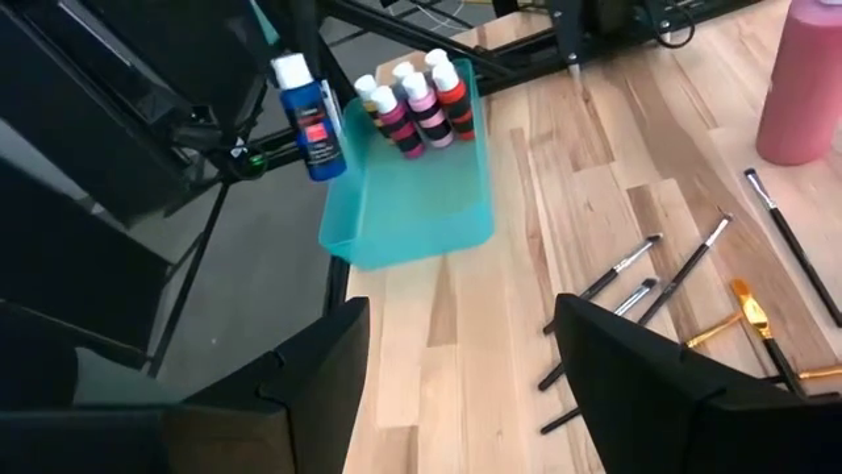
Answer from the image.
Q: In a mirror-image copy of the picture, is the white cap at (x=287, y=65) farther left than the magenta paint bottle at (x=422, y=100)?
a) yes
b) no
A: b
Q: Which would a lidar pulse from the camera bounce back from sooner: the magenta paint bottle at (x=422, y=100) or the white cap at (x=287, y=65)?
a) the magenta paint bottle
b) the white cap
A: b
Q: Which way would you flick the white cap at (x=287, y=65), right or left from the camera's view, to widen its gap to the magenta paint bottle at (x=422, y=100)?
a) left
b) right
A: a
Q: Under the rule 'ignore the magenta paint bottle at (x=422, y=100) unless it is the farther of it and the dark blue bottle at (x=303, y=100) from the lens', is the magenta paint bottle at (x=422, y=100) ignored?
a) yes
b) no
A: b
